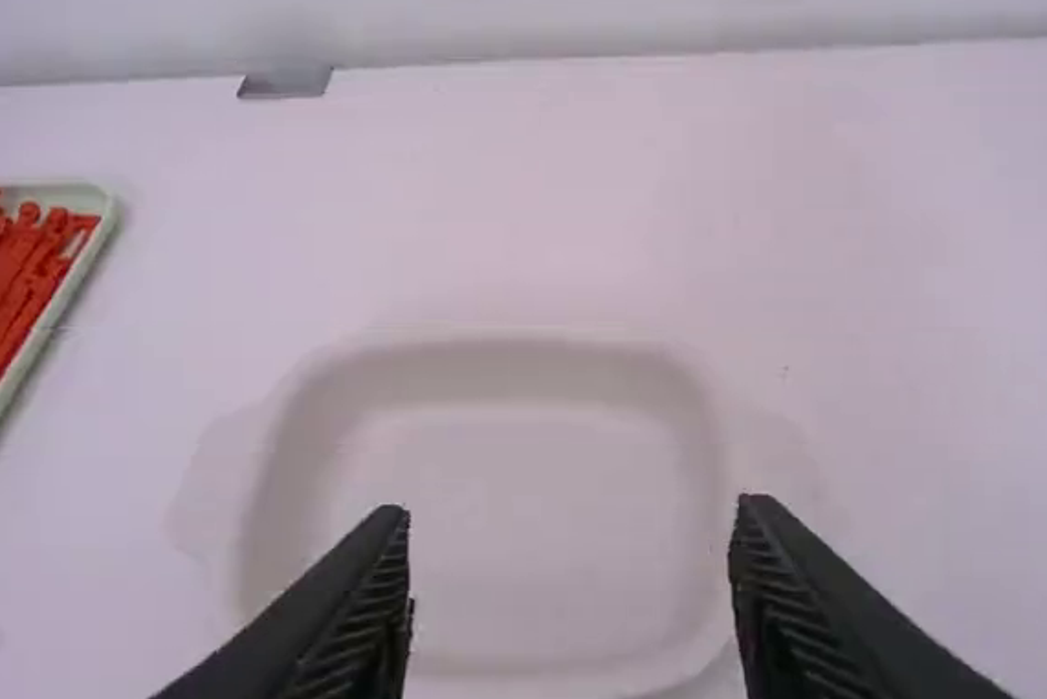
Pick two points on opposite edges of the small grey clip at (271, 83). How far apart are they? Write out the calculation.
Real span ≈ 6.7 cm
Edge pixels: (240, 85), (328, 80)
Span in pixels = sqrt((328 - 240)^2 + (85 - 80)^2) = 88 px
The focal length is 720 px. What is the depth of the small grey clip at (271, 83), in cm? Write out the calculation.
Distance = focal length * real span / span in pixels = 720 * 6.7 / 88 = 54.8 cm
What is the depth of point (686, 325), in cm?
36.0
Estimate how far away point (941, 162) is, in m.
0.424
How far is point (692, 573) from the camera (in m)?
0.275
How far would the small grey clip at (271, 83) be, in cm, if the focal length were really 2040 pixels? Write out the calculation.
Distance = focal length * real span / span in pixels = 2040 * 6.7 / 88 = 155.3 cm
